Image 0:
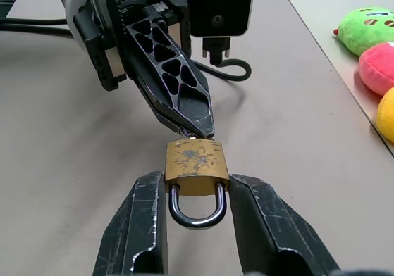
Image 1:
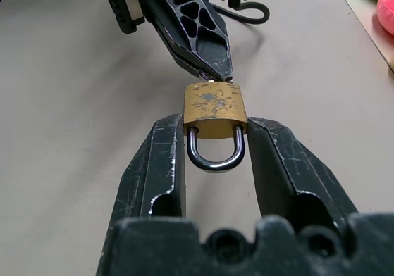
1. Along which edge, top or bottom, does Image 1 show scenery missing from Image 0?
Bottom
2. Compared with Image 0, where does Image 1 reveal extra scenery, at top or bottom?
Bottom
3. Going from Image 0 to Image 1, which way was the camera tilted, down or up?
Down
